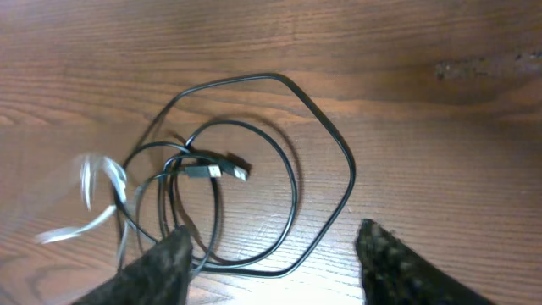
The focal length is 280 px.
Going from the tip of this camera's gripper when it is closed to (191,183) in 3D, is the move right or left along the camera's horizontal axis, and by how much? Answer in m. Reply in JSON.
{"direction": "left", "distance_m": 0.083}

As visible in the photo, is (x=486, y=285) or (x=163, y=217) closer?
(x=486, y=285)

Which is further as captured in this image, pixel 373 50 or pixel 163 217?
pixel 163 217

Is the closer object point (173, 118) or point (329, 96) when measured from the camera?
point (329, 96)

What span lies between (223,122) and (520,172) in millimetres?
261

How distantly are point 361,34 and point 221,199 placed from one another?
8.38 inches

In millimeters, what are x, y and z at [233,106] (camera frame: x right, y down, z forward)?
(-37, -48, 292)

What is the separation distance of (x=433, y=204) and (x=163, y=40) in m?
0.334

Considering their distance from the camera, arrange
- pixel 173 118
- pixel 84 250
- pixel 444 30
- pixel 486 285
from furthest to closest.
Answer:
1. pixel 84 250
2. pixel 173 118
3. pixel 444 30
4. pixel 486 285

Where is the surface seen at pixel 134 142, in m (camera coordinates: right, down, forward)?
(-0.161, -0.010, 0.329)

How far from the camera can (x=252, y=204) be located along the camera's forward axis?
0.907ft

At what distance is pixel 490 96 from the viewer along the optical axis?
0.221m

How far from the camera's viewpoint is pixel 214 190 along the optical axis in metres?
0.291

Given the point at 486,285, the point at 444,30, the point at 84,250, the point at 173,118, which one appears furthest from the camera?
the point at 84,250

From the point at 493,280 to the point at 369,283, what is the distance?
0.637 feet

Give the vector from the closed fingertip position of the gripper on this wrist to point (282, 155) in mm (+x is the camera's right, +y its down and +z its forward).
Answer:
(14, -31, 175)

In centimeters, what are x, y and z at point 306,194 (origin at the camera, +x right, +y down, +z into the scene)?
(3.6, 4.1, 26.1)

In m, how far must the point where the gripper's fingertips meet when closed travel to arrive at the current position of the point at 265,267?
0.189

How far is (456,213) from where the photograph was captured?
8.73 inches

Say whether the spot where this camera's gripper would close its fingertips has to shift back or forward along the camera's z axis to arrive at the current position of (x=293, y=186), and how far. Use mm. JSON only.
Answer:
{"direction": "forward", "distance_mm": 169}

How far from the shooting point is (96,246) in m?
0.336

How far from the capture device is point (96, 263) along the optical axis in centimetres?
33.4

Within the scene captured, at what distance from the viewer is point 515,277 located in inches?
8.13

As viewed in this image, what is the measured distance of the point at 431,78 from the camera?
0.236m

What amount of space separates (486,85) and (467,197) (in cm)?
9.3

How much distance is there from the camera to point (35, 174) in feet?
1.242

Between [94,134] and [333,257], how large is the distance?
1.060 feet
